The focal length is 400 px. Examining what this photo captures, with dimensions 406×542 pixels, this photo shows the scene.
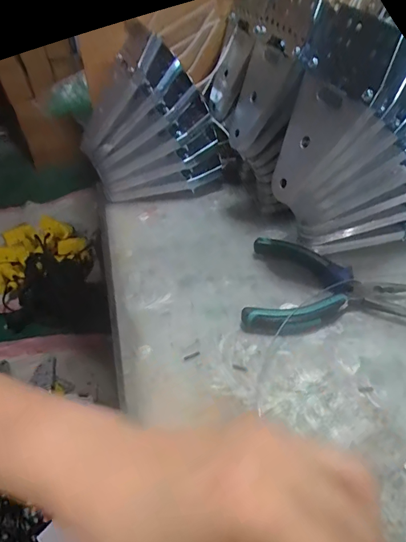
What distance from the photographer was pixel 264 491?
0.134m

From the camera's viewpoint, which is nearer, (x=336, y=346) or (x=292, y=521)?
(x=292, y=521)

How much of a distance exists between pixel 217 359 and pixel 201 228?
16.0 centimetres

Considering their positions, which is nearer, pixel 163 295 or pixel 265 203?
pixel 163 295

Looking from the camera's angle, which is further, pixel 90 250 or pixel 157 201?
pixel 90 250

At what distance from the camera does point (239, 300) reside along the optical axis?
1.158 feet

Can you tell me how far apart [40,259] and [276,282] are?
1219 mm

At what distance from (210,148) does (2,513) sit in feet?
3.012

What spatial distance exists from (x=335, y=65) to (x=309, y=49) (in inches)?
1.59

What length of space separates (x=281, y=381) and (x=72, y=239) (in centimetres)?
132.6

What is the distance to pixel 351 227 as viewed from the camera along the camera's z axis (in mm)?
374

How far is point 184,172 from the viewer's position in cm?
45.4

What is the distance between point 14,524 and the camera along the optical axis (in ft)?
2.870

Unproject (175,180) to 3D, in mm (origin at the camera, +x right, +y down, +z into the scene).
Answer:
(-31, -103, 459)

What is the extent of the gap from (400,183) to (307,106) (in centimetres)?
10.8

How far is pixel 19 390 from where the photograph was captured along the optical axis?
0.734 feet

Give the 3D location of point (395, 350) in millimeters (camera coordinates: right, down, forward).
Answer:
(150, 62, 313)

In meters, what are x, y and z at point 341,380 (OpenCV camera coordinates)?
(0.101, 0.080, 0.295)

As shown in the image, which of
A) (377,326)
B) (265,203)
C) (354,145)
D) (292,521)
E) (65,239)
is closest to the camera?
(292,521)

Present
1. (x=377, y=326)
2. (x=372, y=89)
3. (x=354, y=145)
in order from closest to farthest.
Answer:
(x=372, y=89)
(x=354, y=145)
(x=377, y=326)

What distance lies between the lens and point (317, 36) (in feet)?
1.016

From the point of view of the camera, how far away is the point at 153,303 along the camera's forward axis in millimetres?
353

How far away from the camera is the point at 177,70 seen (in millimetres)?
401
